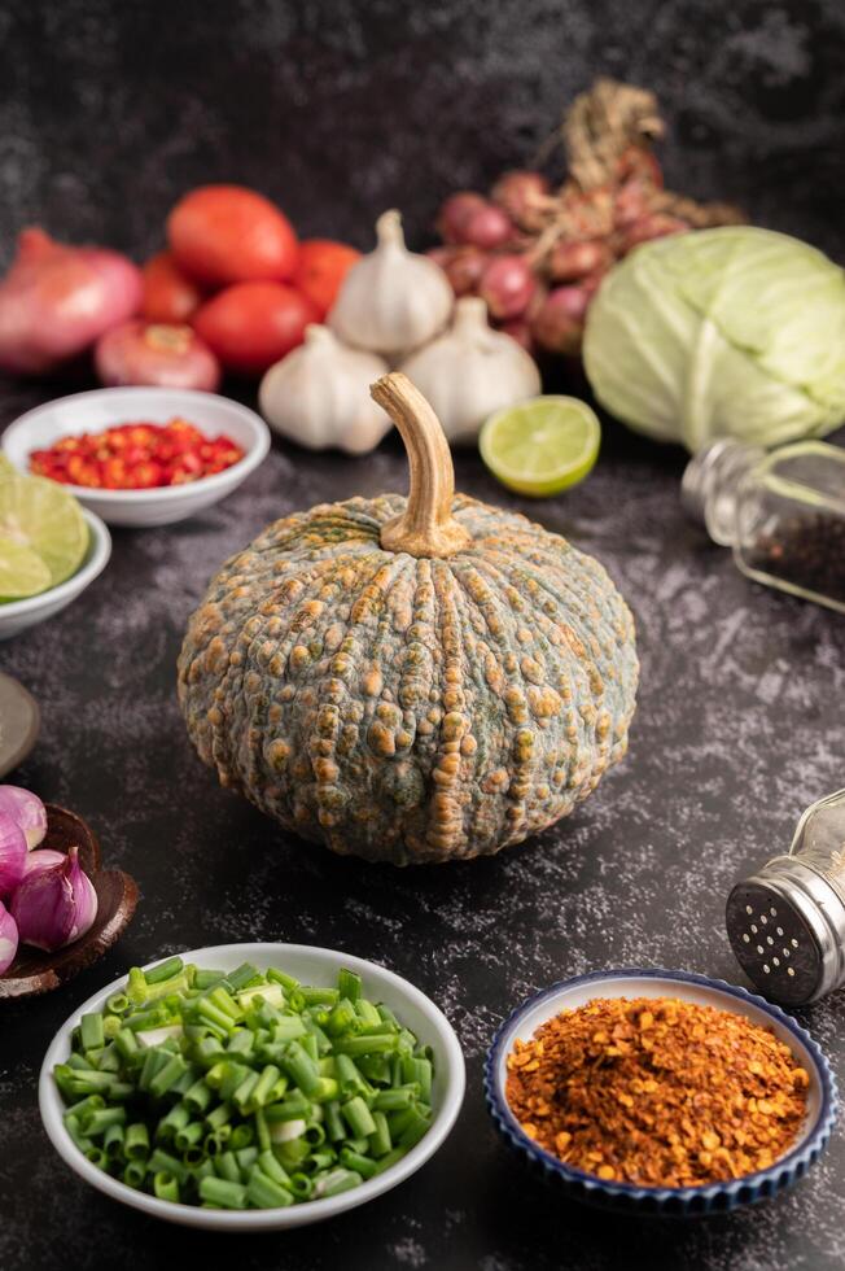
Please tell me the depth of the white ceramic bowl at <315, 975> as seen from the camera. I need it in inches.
About 27.1 inches.
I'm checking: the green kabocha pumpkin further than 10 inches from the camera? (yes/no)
Yes.
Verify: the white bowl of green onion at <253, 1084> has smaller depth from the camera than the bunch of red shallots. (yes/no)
Yes.
